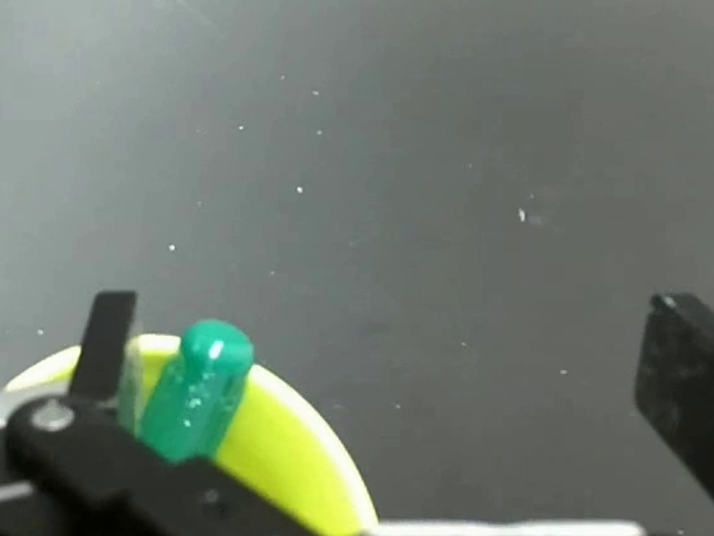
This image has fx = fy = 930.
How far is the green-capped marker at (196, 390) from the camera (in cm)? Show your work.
Actual span ≈ 1.5 cm
Opposite edges: (162, 373), (236, 410)
Apparent span = √((236 - 162)² + (410 - 373)²) = 83 px
Depth = focal length × actual span / apparent span = 930 × 1.5 / 83 = 16.8 cm
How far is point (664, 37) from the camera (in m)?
0.459
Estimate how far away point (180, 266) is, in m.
0.304
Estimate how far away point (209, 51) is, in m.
0.350
